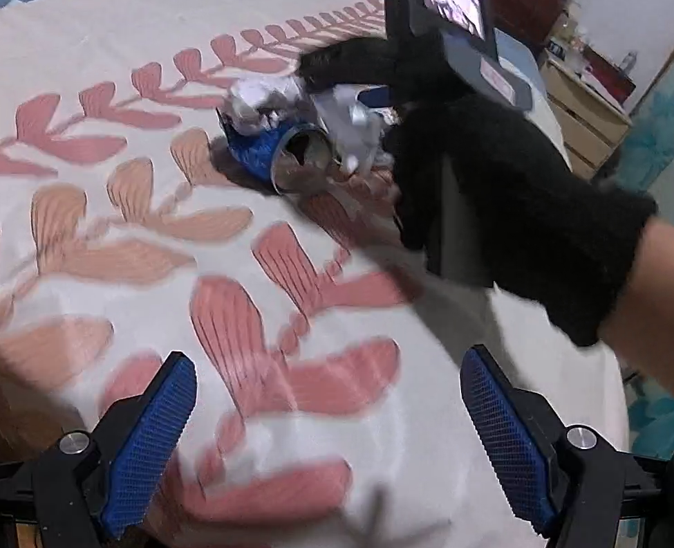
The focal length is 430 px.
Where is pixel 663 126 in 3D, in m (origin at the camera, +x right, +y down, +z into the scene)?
(1.455, -0.623, 1.390)

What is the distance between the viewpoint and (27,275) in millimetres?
160

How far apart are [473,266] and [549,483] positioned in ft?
0.518

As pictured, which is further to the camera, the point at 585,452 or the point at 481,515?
the point at 481,515

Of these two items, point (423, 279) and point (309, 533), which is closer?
point (309, 533)

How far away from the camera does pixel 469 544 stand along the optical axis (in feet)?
0.583

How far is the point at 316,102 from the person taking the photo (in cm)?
29.6

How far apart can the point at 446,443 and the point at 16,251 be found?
232 millimetres

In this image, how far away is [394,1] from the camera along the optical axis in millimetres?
237

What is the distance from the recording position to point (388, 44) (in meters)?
0.213

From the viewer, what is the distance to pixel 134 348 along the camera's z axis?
162 millimetres

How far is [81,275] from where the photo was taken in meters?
0.173

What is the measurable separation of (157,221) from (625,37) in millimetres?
2304

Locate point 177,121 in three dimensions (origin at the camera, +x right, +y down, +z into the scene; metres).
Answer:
(-0.136, -0.129, 0.328)

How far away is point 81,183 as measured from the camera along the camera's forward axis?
22.6 cm

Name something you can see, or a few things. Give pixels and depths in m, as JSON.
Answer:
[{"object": "crushed blue soda can", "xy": [281, 152], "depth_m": 0.282}, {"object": "nightstand", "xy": [589, 111], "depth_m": 1.548}, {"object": "leaf-patterned bedspread", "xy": [50, 194], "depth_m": 0.198}]

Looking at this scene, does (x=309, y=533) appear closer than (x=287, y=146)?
Yes

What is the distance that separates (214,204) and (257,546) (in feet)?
0.680
